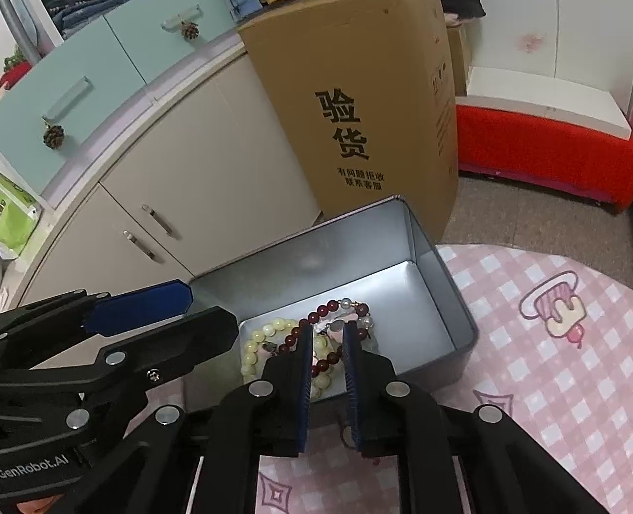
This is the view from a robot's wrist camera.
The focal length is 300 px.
Let me know the depth of point (85, 254). -> It's roughly 488 mm from the lens.
Quick one: depth of point (520, 44)? -> 758 mm.
camera to point (545, 49) distance pls -> 703 mm or so.
Can you tell how far point (248, 243) is from the camera? -> About 899 mm.
